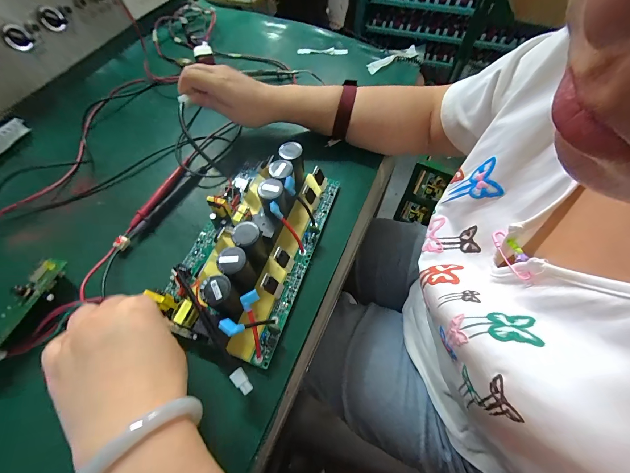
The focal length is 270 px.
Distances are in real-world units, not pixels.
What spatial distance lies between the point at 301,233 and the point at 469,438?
331 millimetres

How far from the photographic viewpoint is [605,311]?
15.6 cm

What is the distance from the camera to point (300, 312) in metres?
0.293

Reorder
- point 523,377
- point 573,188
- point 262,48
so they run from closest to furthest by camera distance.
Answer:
point 523,377
point 573,188
point 262,48

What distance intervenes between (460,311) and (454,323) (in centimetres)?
1.1

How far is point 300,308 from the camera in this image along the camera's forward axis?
0.968 ft

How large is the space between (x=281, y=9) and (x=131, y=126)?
792 millimetres

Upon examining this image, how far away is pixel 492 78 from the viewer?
0.911 feet

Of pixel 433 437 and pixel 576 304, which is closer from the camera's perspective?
pixel 576 304

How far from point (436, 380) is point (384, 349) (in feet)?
0.255

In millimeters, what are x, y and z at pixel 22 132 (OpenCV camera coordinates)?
(-431, -153, 397)

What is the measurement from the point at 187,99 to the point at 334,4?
778mm

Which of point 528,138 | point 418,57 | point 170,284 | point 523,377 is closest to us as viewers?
point 523,377

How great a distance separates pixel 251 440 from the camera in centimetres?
24.3

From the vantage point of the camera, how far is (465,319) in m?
0.209

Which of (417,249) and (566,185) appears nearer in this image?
(566,185)

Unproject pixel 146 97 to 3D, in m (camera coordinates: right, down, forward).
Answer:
(-0.282, -0.232, 0.451)

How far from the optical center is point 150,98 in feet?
1.477

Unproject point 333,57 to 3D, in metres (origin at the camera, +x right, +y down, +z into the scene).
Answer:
(0.035, -0.336, 0.505)

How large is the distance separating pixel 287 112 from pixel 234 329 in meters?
0.283

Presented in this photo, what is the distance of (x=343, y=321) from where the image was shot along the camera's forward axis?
463 mm

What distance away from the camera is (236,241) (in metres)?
0.271

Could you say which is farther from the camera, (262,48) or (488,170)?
(262,48)
